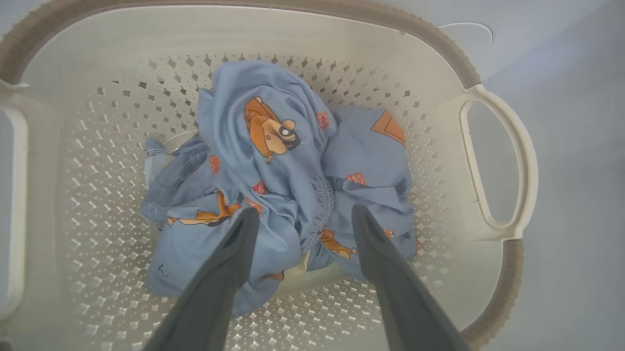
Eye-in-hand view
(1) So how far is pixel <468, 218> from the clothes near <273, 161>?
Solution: About 0.15 m.
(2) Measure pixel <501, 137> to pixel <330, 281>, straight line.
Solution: Around 0.18 m, point to point.
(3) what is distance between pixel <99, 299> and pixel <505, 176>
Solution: I get 0.27 m.
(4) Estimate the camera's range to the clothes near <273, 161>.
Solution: That's 0.13 m.
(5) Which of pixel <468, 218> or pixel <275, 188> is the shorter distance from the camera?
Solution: Pixel <275, 188> is closer.
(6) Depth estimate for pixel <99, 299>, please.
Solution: The depth is 0.14 m.
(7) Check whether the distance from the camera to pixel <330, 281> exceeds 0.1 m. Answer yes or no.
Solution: yes
